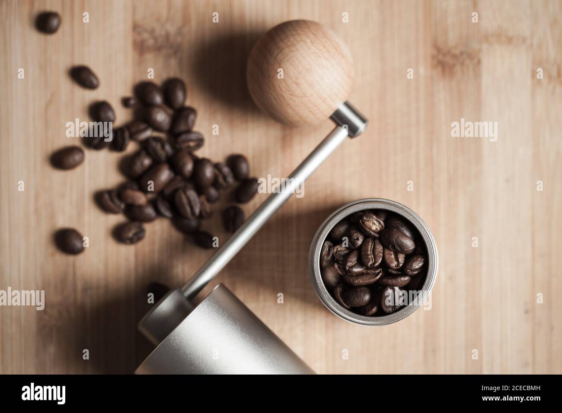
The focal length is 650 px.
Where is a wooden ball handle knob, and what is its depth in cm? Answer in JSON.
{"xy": [300, 73], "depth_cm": 21.1}
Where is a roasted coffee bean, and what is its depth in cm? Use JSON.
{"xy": [362, 278], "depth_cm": 20.2}
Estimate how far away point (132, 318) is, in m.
0.238
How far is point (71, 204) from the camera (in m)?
0.242
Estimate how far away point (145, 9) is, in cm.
24.3
